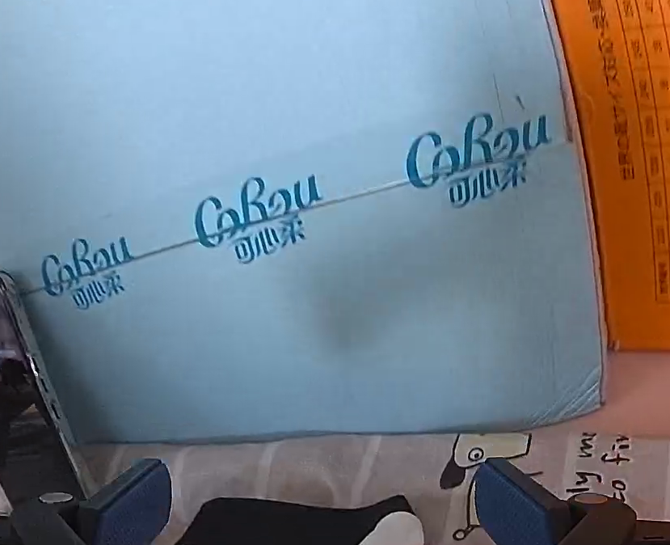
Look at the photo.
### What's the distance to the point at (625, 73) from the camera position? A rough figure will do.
~9 inches

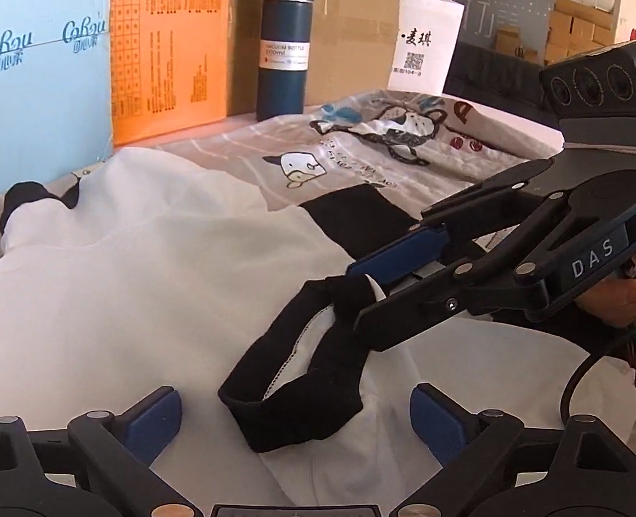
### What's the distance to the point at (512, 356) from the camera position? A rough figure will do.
~7 inches

